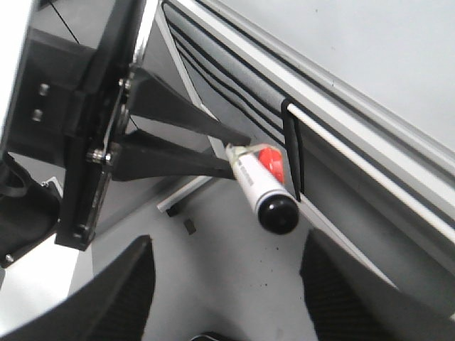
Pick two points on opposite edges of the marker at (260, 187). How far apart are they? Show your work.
Real size ≈ 1.4 cm
Endpoints: (246, 196), (275, 178)
Size in pixels = sqrt((275 - 246)^2 + (196 - 178)^2) = 34 px
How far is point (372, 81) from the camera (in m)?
0.297
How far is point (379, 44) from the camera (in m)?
0.265
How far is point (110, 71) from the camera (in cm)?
18.3
